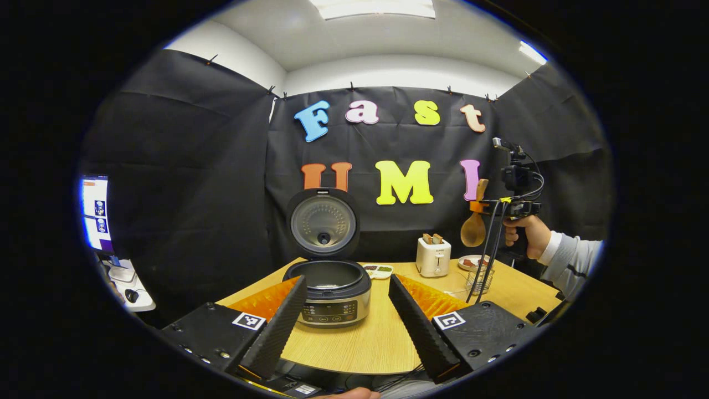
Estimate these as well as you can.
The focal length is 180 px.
quick check: the rice cooker at (334,292) or the surface at (453,266) closer to cam?
the rice cooker at (334,292)
What is the distance between the camera and the surface at (317,277)?
around 44.8 centimeters
Judging from the image, how far is the rice cooker at (334,292) from the surface at (453,266)?
around 68.3 centimeters
Camera-to-surface at (451,244) range?
around 95.8 centimeters
I need to know: is the surface at (409,208) over 50 centimeters from the camera?
yes
